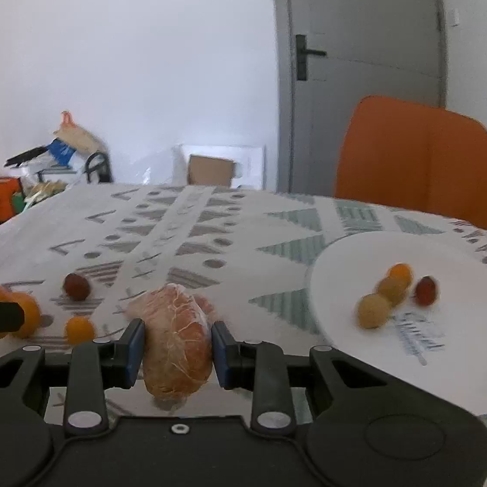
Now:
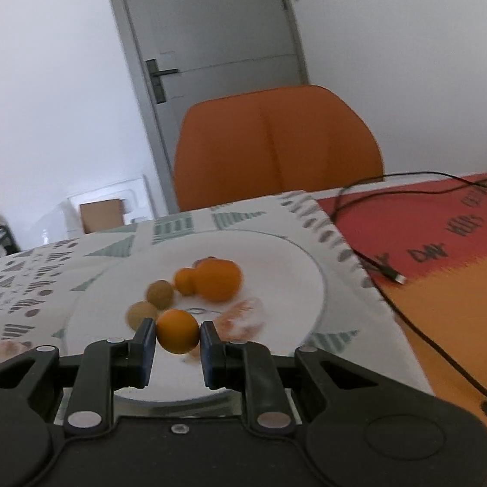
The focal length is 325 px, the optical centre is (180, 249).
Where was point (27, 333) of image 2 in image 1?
[209, 288]
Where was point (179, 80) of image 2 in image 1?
[324, 64]
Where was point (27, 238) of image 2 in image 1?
[128, 172]
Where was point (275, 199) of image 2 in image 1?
[446, 222]
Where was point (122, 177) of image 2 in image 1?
[241, 141]
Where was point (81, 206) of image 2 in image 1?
[192, 157]
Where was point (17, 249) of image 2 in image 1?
[112, 180]
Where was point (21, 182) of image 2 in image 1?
[135, 115]
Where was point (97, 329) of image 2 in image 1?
[333, 311]
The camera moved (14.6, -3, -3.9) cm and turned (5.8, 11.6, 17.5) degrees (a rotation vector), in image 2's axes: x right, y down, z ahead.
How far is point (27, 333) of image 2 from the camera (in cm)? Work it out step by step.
In image 1: (209, 288)
Lens distortion: too large to triangulate
Estimated depth ≈ 31.1 cm
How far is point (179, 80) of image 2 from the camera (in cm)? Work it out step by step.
In image 1: (324, 64)
Lens distortion: too large to triangulate
Estimated depth ≈ 146.5 cm
